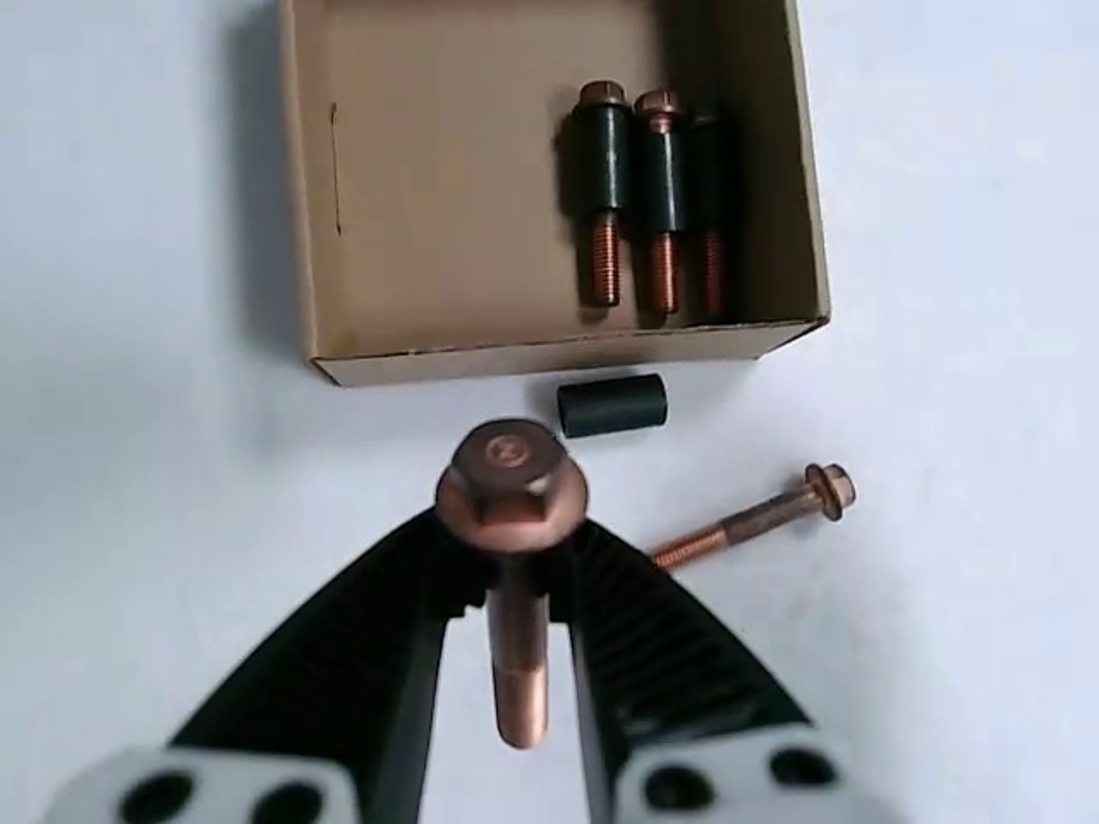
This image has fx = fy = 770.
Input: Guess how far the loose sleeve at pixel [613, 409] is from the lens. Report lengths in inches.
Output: 10.6 in
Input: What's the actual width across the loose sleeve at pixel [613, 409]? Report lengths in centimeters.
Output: 1.8 cm
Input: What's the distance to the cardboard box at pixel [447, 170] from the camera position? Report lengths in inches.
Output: 11.6 in
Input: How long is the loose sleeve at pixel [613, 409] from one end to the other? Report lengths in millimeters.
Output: 39 mm
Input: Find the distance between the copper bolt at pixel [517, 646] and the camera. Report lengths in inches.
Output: 5.2 in
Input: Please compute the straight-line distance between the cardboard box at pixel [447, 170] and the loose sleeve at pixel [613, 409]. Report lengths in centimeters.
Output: 11.2 cm
